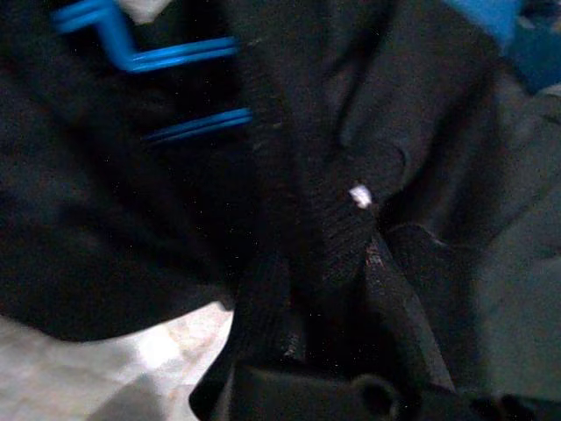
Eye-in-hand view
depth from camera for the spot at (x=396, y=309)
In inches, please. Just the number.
2.4
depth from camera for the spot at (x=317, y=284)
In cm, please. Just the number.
6.7
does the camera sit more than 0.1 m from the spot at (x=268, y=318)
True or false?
False.
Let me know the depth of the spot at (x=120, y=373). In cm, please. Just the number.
67.8
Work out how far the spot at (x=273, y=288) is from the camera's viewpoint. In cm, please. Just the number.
6.2
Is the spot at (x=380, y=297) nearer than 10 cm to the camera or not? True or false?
True.
